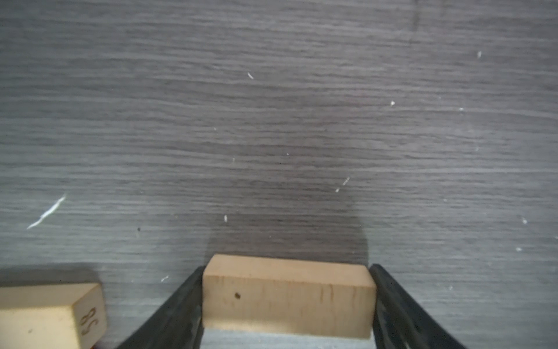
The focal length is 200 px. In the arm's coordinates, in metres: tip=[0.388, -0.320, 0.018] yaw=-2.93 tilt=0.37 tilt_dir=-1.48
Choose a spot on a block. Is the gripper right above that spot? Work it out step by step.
Block: at (262, 295)
Going straight down, the gripper lands at: (282, 280)
Error right in the image ≈ -0.009 m
Error up in the image ≈ 0.001 m
Image right, in the arm's axes = (cos(yaw), sin(yaw)) = (cos(-2.93), sin(-2.93)) = (-0.978, -0.210)
Image up, in the arm's axes = (-sin(yaw), cos(yaw)) = (0.210, -0.978)
Move = error right · image right + error up · image up = -0.009 · (-0.978, -0.210) + 0.001 · (0.210, -0.978) = (0.009, 0.001) m
Goal = tip + move = (0.388, -0.320) + (0.009, 0.001) = (0.397, -0.319) m
Distance to move = √(0.009² + 0.001²) = 0.009 m
Lined up (within 0.02 m)? 0.009 < 0.02, so yes
